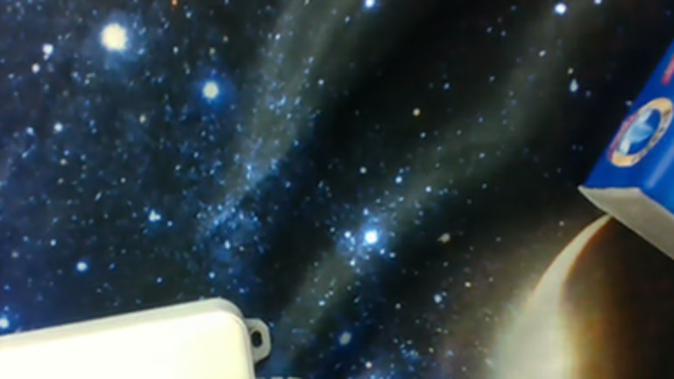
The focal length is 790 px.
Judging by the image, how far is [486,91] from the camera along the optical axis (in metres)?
0.289

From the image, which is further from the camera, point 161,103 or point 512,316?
point 512,316

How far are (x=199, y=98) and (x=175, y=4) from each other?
0.032 meters

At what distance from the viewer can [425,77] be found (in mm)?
285

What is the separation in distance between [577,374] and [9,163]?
221mm

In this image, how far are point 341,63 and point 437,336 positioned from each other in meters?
0.106

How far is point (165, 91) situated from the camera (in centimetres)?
26.5

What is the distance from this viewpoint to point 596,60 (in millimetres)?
297

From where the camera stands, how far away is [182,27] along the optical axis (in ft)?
0.870

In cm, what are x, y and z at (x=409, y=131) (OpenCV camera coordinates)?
(2.6, -2.1, 28.6)

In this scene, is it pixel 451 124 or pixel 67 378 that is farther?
pixel 451 124

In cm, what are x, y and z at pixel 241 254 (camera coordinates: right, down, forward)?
(-3.3, 2.3, 27.5)

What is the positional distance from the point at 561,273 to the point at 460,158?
60mm

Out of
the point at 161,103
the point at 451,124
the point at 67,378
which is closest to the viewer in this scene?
the point at 67,378

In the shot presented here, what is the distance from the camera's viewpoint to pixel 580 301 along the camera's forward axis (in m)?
0.306

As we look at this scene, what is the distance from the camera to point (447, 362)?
296 millimetres

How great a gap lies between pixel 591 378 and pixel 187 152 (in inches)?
6.87

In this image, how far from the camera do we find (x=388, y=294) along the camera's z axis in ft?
0.943

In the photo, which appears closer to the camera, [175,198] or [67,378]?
[67,378]

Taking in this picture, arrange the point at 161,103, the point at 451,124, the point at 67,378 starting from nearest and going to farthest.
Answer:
the point at 67,378, the point at 161,103, the point at 451,124

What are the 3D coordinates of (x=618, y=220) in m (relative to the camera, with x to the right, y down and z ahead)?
(0.105, 0.012, 0.307)

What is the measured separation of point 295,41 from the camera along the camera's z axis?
0.272 m

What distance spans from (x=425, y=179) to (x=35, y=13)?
0.145 meters
